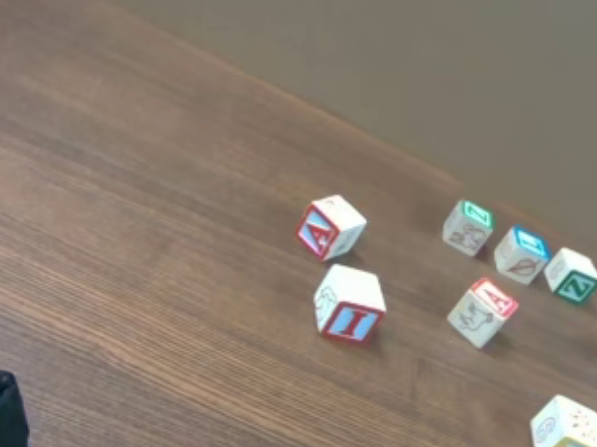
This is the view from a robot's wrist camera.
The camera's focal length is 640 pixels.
Toward which side of the frame must the red-numbered cube at pixel (x=331, y=225) be moved to get to the green-faced cube at pixel (x=572, y=276)? Say left or right.
=> right
In the image, should the red-numbered cube at pixel (x=331, y=225) move up or down to reach the cream cube at pixel (x=568, y=436)?
=> down
In the image, to move the cream cube at pixel (x=568, y=436) to the green-faced cube at pixel (x=572, y=276), is the direction down or up?
=> up
In this image, would the red-numbered cube at pixel (x=331, y=225) be right or left of the cream cube at pixel (x=568, y=436)?
=> left
Quick check: is the red-numbered cube at pixel (x=331, y=225) less than 2 cm wide? True or false?
=> False.
